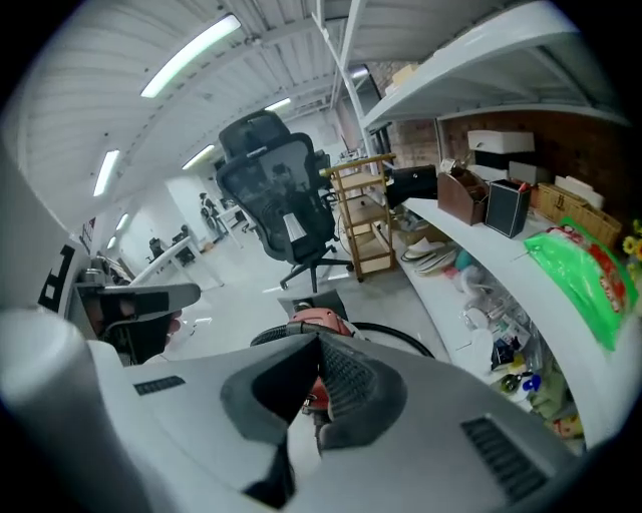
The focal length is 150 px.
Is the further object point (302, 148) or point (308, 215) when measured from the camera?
point (308, 215)

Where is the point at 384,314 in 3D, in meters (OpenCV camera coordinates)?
(0.382, 0.312, 0.819)

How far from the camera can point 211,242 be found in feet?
13.096

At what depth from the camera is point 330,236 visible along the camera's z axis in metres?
0.949

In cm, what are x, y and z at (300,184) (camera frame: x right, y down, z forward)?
(-9.7, -39.3, 73.2)

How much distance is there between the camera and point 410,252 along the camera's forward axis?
0.808 metres

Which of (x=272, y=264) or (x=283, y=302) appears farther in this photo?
(x=272, y=264)

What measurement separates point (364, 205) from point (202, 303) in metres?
2.135

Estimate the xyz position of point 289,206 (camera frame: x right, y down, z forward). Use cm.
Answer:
(-15.9, -28.8, 77.6)

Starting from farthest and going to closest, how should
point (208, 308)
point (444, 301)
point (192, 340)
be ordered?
point (208, 308), point (192, 340), point (444, 301)

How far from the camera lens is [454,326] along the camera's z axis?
1.522 ft

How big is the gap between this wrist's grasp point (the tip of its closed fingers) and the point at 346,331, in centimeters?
34.9

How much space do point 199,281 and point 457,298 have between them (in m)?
3.182

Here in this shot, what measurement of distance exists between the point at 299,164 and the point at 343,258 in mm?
920

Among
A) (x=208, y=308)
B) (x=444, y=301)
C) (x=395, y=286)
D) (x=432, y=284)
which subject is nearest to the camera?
(x=444, y=301)

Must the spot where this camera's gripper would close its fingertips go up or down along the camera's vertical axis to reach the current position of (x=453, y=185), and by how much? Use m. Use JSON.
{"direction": "up", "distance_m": 0.255}

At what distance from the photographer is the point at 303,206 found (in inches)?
31.75

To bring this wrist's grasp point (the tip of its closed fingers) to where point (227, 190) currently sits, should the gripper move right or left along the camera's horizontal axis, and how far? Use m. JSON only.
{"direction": "left", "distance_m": 0.461}

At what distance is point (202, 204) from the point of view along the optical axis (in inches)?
147.74

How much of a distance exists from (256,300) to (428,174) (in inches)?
63.01

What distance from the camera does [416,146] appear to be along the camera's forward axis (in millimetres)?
1114

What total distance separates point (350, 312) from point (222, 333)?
3.646 ft

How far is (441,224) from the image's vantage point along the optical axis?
387 mm

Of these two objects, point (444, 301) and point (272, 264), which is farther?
point (272, 264)

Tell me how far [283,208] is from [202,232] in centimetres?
442.8

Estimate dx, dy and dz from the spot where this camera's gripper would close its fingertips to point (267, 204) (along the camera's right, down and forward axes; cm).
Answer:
(-27.0, -35.2, 65.3)

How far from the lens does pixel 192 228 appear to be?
11.390ft
